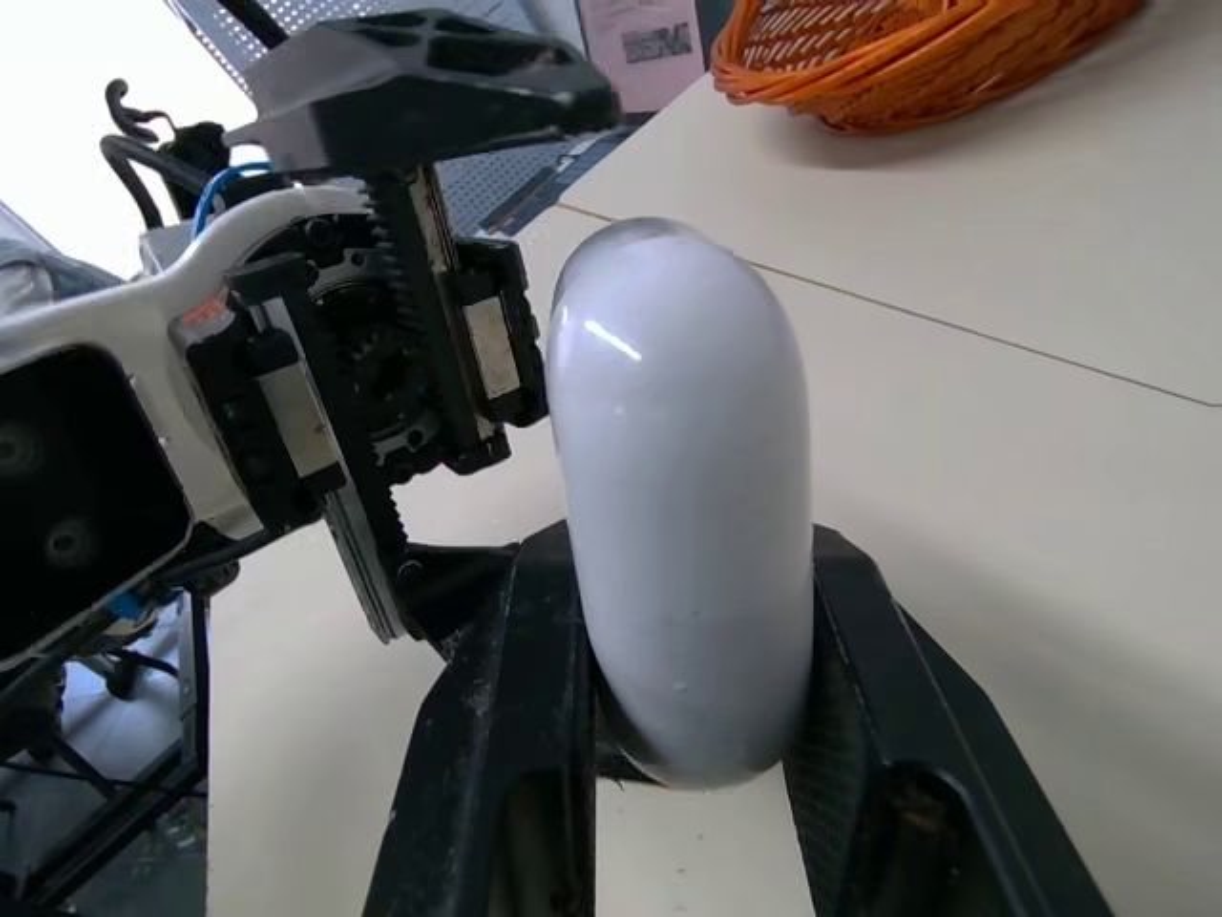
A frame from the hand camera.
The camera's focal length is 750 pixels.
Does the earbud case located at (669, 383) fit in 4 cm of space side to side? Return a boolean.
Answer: True
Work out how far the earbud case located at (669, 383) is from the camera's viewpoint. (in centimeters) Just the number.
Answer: 6.0
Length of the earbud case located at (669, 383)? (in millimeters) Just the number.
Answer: 54
